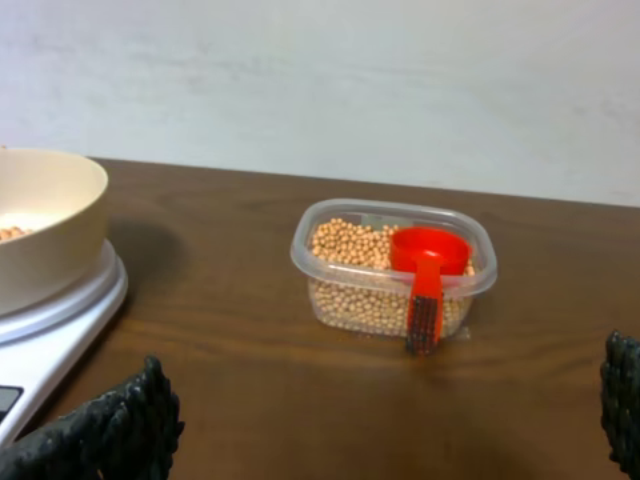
Operator: The red scoop near (x=415, y=240): how far in front of the fingers, along the direction the hand points? Measure in cm. Roughly is fine. Format: JSON
Robot: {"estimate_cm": 26}
Operator: teleop check: sideways distance from claw to the red scoop near (x=415, y=240)? Measure in cm. Roughly is fine. Format: JSON Positive means right.
Robot: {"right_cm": 3}
Operator: From the tips of the fingers, how far is it to the scale near (x=19, y=348)? Measure in cm. Roughly is fine. Format: JSON
Robot: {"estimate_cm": 29}
Operator: What's the sideways correction so the jaws line up with the bowl near (x=27, y=188)? Measure in cm. Roughly is fine. Format: JSON Positive means right.
Robot: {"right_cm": -29}
